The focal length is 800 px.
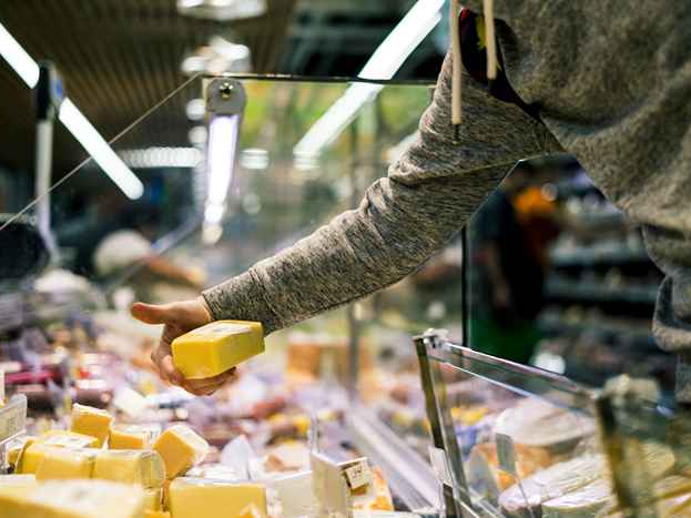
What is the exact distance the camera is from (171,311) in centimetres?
132

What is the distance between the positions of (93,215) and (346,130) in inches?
42.0

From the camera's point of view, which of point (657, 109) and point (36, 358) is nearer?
point (657, 109)

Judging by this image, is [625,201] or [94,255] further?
[94,255]

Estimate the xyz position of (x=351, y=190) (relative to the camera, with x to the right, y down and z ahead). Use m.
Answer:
(0.02, -0.25, 2.87)

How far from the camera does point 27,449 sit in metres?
1.22

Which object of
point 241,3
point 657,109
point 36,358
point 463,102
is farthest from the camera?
point 241,3

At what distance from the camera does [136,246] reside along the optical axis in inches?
168

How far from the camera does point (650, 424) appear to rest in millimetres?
761

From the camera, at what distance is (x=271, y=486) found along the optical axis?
4.68 ft

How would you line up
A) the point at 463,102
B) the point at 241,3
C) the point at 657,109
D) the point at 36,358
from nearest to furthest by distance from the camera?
the point at 657,109, the point at 463,102, the point at 36,358, the point at 241,3

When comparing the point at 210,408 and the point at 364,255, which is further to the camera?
the point at 210,408

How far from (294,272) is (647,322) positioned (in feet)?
16.5

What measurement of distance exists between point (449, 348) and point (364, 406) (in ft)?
5.46

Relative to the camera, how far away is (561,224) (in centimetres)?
702

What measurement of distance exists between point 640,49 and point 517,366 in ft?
1.40

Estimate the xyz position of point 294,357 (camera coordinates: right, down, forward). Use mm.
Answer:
(-217, 421, 3421)

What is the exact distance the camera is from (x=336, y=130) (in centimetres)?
244

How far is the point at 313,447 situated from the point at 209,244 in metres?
3.26

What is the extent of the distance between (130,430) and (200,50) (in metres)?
2.95

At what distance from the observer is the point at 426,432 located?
225cm

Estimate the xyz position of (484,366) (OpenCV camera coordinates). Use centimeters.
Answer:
(21, 16, 118)

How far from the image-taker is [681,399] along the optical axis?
3.30ft
